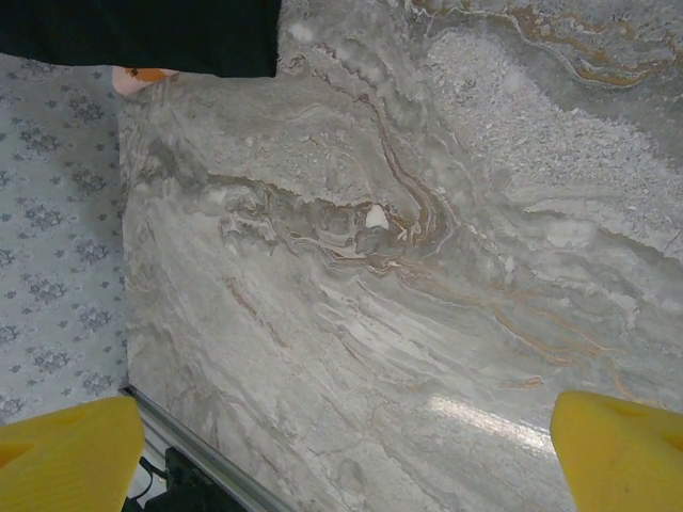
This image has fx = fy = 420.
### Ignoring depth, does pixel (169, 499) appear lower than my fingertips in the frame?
Yes.

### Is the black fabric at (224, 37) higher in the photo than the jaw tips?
Yes.

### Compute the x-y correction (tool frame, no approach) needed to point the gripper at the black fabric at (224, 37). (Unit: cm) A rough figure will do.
About 11 centimetres to the left and 9 centimetres up.

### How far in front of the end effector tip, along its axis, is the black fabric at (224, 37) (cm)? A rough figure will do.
About 37 centimetres along the axis.

